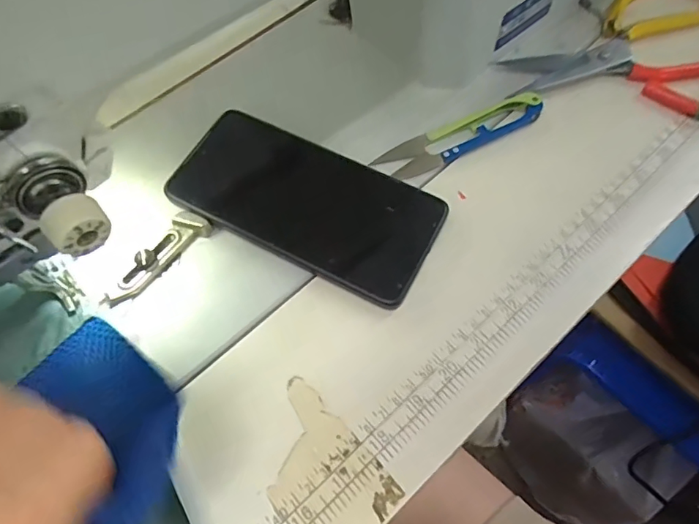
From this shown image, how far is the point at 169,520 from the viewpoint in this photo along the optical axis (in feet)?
0.777

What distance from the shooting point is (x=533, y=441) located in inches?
29.18

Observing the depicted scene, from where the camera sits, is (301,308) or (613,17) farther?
(613,17)

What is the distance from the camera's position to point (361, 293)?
28.5 cm

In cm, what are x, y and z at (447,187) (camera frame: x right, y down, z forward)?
(6.2, -4.7, 32.0)

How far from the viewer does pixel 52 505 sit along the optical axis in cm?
14.9

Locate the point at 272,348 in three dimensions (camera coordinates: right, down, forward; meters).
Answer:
(-0.043, 0.048, 0.280)

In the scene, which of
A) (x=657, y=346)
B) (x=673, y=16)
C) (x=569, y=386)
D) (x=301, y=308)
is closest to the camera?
(x=301, y=308)

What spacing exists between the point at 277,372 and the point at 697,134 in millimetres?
298

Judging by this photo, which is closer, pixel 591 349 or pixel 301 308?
pixel 301 308

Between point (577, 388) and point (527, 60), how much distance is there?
1.498 ft

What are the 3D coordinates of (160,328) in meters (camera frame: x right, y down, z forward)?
(-0.107, 0.038, 0.288)

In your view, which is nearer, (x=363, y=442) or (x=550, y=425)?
(x=363, y=442)

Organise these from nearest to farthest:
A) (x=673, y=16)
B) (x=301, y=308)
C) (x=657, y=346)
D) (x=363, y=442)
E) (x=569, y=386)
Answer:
1. (x=363, y=442)
2. (x=301, y=308)
3. (x=673, y=16)
4. (x=657, y=346)
5. (x=569, y=386)

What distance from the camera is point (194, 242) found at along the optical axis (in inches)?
12.29

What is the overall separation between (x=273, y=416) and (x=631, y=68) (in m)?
0.322

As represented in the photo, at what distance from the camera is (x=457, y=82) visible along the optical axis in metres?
0.346

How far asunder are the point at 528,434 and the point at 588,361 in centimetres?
26.7

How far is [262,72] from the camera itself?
1.210ft

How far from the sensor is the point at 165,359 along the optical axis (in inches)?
10.81

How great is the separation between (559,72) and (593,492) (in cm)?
60.4

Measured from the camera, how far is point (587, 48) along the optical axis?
35.6 centimetres

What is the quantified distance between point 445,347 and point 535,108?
0.172 metres
